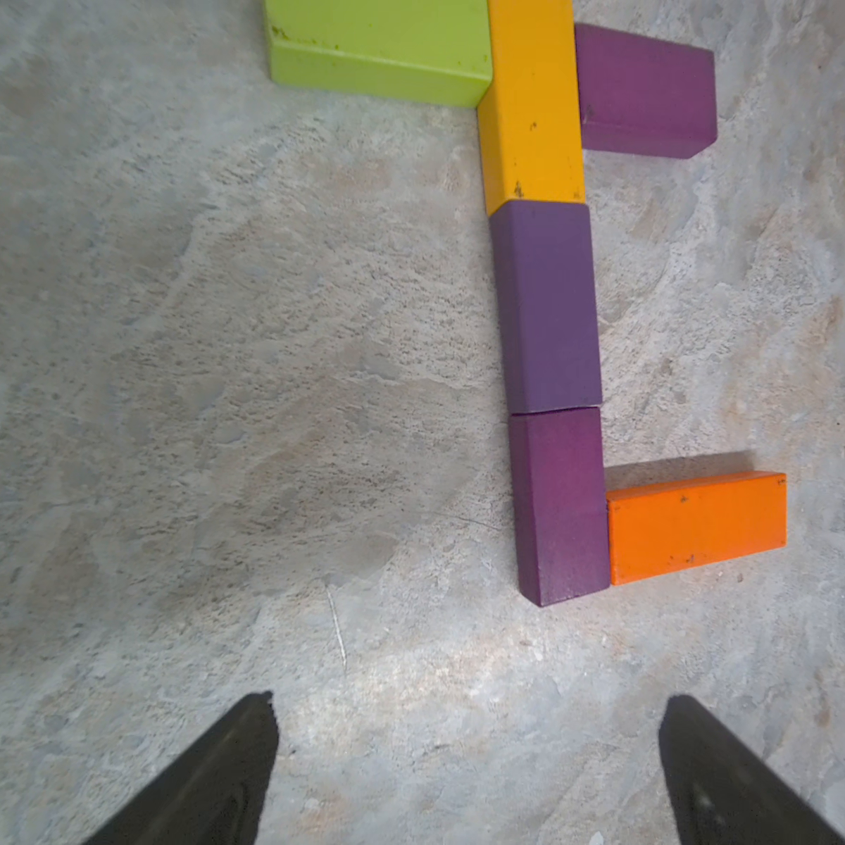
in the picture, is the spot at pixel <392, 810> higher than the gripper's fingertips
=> no
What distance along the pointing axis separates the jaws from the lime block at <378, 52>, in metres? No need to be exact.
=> 0.09m
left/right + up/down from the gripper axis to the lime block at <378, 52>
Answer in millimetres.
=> 24mm to the left, 118mm up
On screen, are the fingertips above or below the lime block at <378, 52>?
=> below
